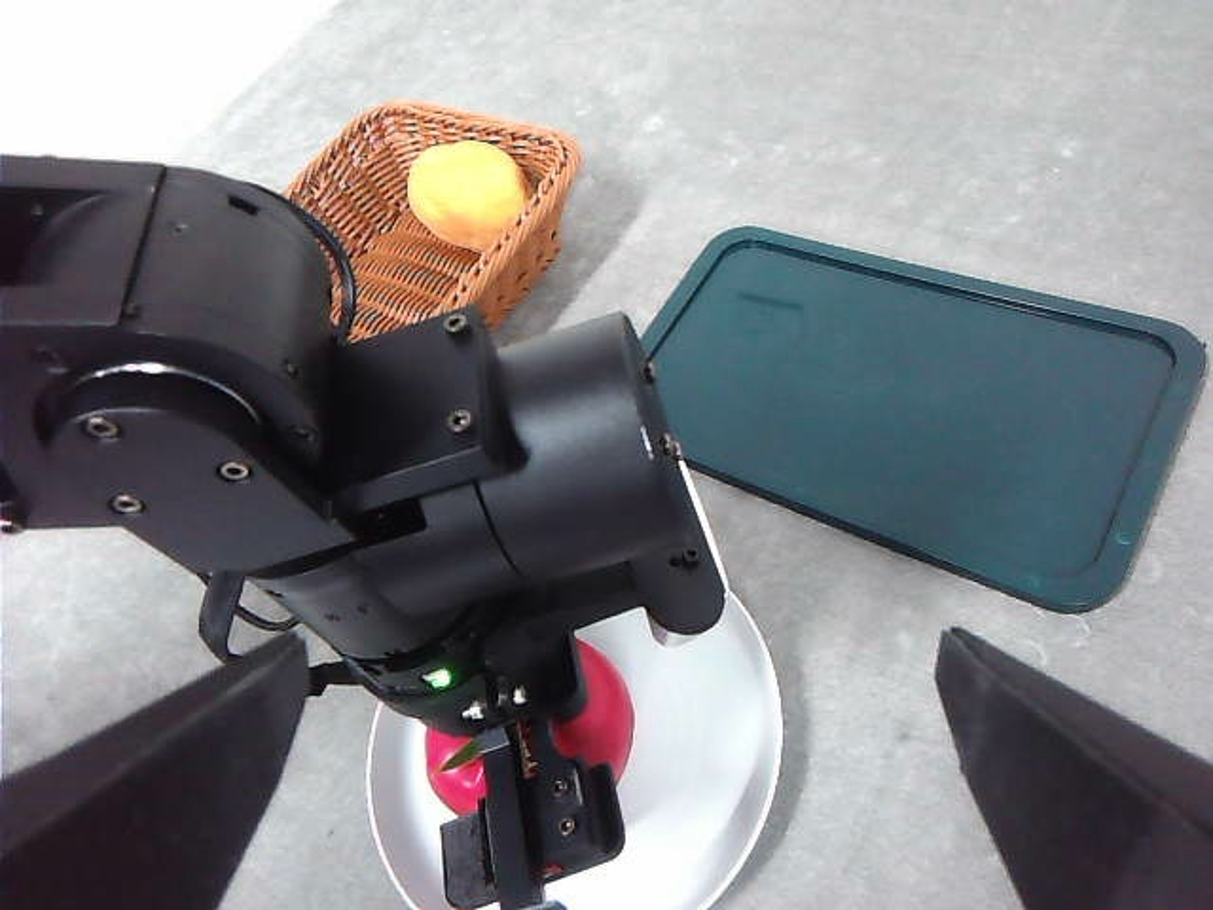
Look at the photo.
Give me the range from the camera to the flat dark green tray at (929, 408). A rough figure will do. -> Around 43 cm.
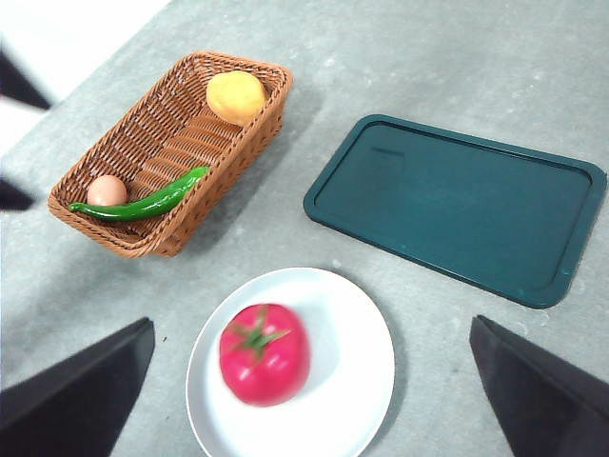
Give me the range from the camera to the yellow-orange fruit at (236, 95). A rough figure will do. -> Around 51 cm.
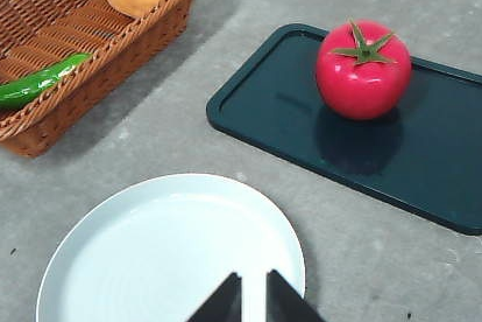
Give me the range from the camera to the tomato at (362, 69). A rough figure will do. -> Around 41 cm.
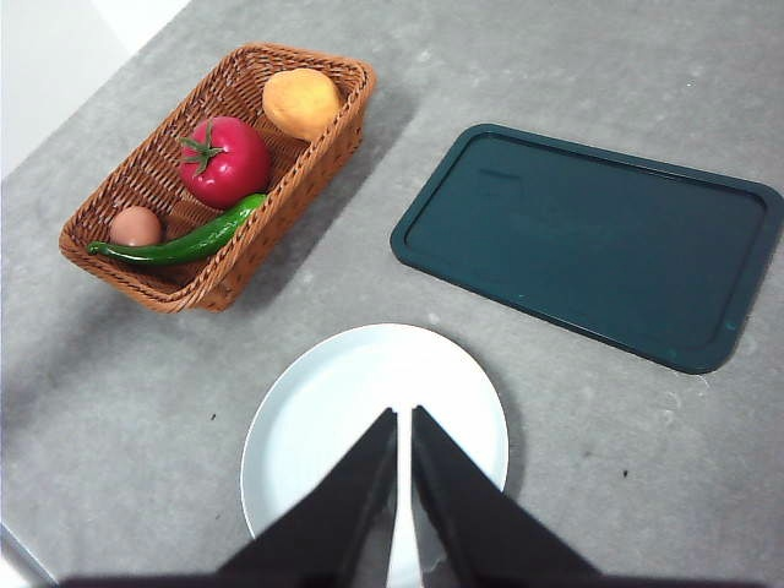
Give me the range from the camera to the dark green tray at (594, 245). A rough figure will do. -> Around 42 cm.
